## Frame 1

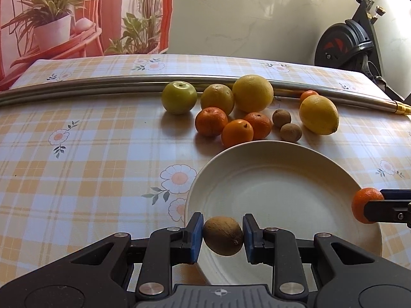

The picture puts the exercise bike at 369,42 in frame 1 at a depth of 0.904 m.
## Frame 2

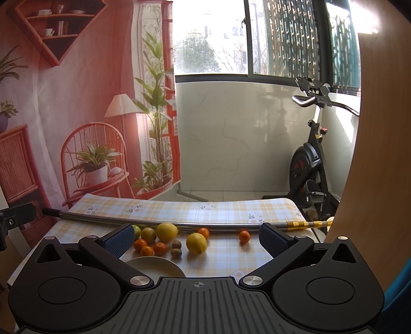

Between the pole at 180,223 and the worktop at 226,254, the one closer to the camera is the worktop.
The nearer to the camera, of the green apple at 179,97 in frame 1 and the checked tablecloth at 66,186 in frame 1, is the checked tablecloth.
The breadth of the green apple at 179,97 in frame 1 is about 0.048 m.
